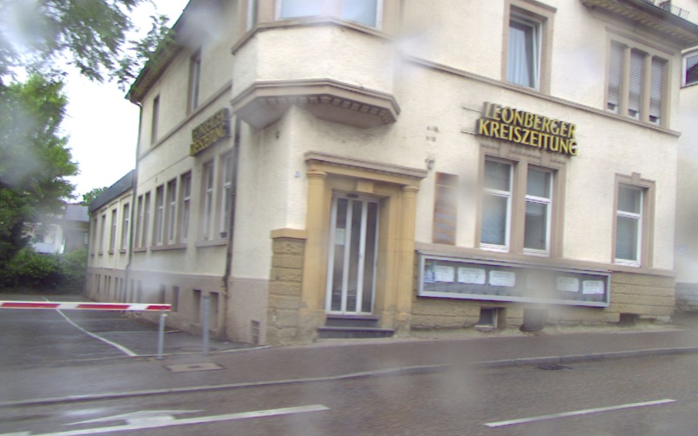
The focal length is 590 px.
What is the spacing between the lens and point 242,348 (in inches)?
386

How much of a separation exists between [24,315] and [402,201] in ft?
22.4

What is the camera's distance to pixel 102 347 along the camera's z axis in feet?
28.0

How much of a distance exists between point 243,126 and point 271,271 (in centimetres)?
350

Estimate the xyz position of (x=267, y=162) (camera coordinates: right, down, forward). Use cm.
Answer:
(-154, -100, 1105)

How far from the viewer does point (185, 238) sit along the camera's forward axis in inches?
621

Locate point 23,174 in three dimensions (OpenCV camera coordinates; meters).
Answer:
(-18.12, -2.31, 31.78)

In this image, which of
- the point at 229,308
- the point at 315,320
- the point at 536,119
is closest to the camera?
the point at 315,320

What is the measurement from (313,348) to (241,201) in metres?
3.81

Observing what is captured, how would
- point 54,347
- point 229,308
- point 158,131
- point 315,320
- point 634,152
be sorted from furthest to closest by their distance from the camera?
1. point 158,131
2. point 634,152
3. point 229,308
4. point 315,320
5. point 54,347

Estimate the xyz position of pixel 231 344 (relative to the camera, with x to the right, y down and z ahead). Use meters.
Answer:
(-2.04, 2.09, 9.93)

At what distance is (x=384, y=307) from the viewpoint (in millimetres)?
11310

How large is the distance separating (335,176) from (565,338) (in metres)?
5.53

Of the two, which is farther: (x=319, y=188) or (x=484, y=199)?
(x=484, y=199)

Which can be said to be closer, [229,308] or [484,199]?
[229,308]

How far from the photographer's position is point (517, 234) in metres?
13.2

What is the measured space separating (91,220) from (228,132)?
25.3 meters

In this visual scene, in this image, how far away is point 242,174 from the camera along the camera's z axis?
12.2 m

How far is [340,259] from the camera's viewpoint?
11.4m

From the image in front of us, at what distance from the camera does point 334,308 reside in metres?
11.2

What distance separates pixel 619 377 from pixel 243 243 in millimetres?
6996

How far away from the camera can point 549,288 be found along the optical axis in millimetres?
13541

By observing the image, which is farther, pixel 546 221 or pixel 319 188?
pixel 546 221
